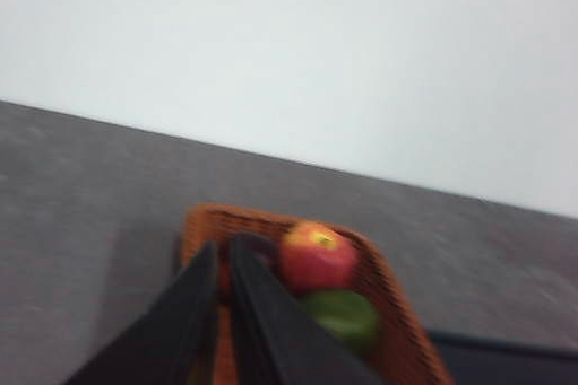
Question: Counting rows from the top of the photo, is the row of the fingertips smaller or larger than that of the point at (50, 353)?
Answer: Smaller

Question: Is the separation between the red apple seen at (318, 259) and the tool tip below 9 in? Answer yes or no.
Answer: No

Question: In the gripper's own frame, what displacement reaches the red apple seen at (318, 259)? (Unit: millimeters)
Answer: 81 mm to the right, 190 mm down and 277 mm forward

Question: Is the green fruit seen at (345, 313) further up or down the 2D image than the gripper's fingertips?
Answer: Down

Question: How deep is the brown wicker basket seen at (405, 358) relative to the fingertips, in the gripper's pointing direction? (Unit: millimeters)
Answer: ~206 mm

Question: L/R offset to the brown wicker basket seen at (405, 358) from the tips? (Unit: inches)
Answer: 5.4 in to the right

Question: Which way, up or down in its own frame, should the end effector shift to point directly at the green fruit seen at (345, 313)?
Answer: Down

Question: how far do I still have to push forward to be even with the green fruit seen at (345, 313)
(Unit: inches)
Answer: ~9.0 in

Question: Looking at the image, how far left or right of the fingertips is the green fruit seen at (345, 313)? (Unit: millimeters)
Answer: 95 mm to the right

